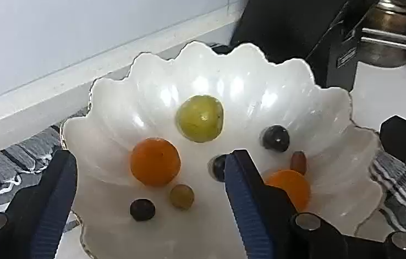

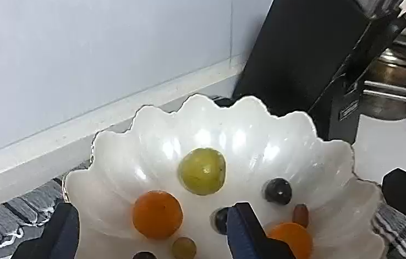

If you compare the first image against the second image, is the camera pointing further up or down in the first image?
Down

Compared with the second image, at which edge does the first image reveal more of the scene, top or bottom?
Bottom

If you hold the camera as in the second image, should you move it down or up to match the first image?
Down

